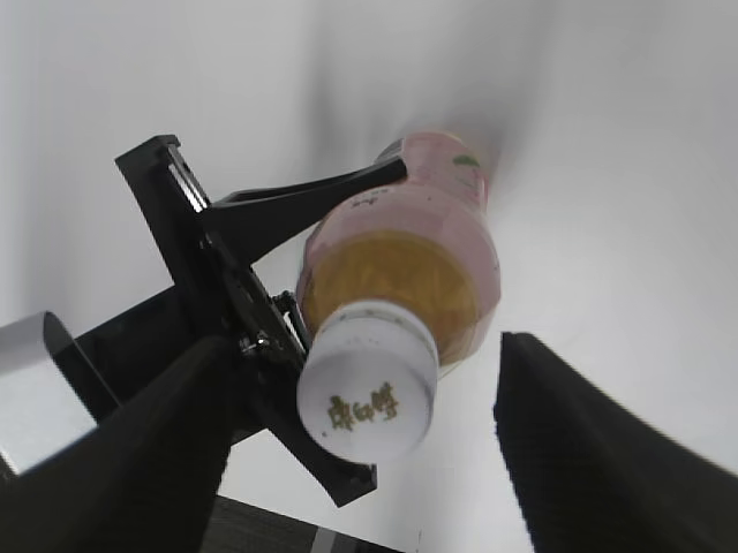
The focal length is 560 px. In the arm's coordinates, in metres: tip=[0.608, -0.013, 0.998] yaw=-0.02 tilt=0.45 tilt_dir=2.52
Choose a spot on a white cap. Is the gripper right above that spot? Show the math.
White cap: pixel (370, 375)
Going straight down, the gripper lands at: (366, 374)
Offset right in the picture ≈ 0.002 m
Offset up in the picture ≈ 0.001 m
Picture right, in the arm's axes = (cos(yaw), sin(yaw)) = (cos(-0.02), sin(-0.02)) = (1.000, -0.020)
Picture up, in the arm's axes = (-sin(yaw), cos(yaw)) = (0.020, 1.000)
Move = offset right * picture right + offset up * picture up = 0.002 * (1.000, -0.020) + 0.001 * (0.020, 1.000) = (0.002, 0.001) m
New position = tip + move = (0.608, -0.013) + (0.002, 0.001) = (0.610, -0.012) m
Distance to move = sqrt(0.002^2 + 0.001^2) = 0.002 m
Lined up (within 0.02 m)? 0.002 < 0.02, so yes
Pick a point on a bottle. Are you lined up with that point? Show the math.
Bottle: pixel (398, 285)
Going straight down, the gripper lands at: (366, 374)
Offset right in the picture ≈ -0.001 m
Offset up in the picture ≈ 0.014 m
Picture right, in the arm's axes = (cos(yaw), sin(yaw)) = (cos(-0.02), sin(-0.02)) = (1.000, -0.020)
Picture up, in the arm's axes = (-sin(yaw), cos(yaw)) = (0.020, 1.000)
Move = offset right * picture right + offset up * picture up = -0.001 * (1.000, -0.020) + 0.014 * (0.020, 1.000) = (-0.001, 0.014) m
New position = tip + move = (0.608, -0.013) + (-0.001, 0.014) = (0.607, 0.001) m
Distance to move = sqrt((-0.001)^2 + 0.014^2) = 0.014 m
Lined up (within 0.02 m)? 0.014 < 0.02, so yes
